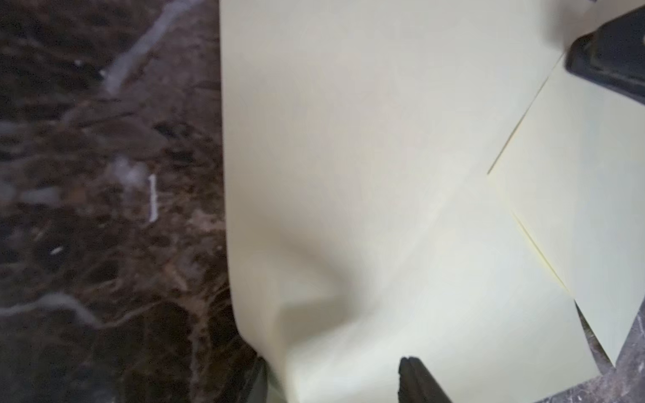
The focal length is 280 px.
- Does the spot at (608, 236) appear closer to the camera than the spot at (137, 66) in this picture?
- no
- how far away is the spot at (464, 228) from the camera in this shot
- 4.8 inches
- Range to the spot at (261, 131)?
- 3.5 inches
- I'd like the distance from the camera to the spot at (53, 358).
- 3.0 inches
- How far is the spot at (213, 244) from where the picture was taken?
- 3.5 inches
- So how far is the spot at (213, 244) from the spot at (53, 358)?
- 1.9 inches
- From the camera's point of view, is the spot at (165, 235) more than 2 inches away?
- yes
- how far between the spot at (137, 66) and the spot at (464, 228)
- 5.0 inches
